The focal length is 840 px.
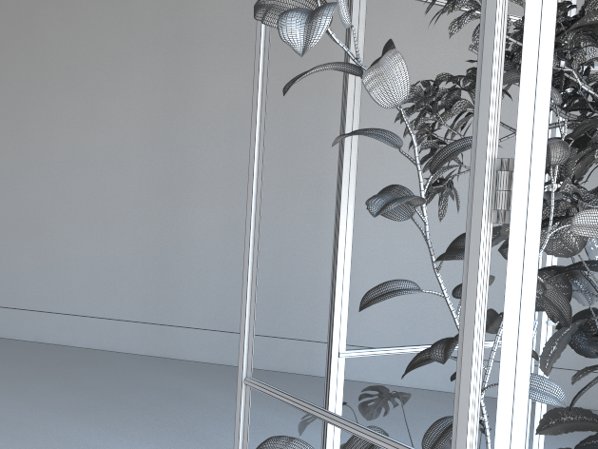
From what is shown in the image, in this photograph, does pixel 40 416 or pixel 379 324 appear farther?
pixel 379 324

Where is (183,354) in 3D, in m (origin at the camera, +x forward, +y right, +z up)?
(8.03, -1.09, -1.23)

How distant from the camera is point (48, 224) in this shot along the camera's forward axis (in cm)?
846

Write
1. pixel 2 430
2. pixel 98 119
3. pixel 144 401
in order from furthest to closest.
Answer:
pixel 98 119
pixel 144 401
pixel 2 430

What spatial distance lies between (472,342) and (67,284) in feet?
24.5

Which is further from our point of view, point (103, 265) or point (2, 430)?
point (103, 265)

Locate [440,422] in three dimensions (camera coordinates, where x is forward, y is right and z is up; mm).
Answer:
(1686, 286, -400)

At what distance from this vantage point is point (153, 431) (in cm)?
563

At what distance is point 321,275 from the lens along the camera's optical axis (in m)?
7.59

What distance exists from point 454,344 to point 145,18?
7.10m

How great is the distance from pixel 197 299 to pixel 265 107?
19.9 ft

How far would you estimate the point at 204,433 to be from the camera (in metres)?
5.65

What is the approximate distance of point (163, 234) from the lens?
807 cm

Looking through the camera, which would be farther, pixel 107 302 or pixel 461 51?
pixel 107 302

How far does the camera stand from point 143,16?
810 cm

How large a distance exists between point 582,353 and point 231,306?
17.9 feet

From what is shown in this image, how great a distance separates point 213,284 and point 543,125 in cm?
671

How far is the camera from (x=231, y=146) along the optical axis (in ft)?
25.7

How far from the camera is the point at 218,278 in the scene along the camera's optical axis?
7.91 metres

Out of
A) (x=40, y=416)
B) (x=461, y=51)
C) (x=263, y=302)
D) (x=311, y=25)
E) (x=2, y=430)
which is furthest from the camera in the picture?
(x=263, y=302)

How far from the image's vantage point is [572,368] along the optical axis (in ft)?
22.7

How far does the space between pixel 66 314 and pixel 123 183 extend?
144cm

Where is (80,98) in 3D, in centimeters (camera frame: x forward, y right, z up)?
(832, -213, 123)
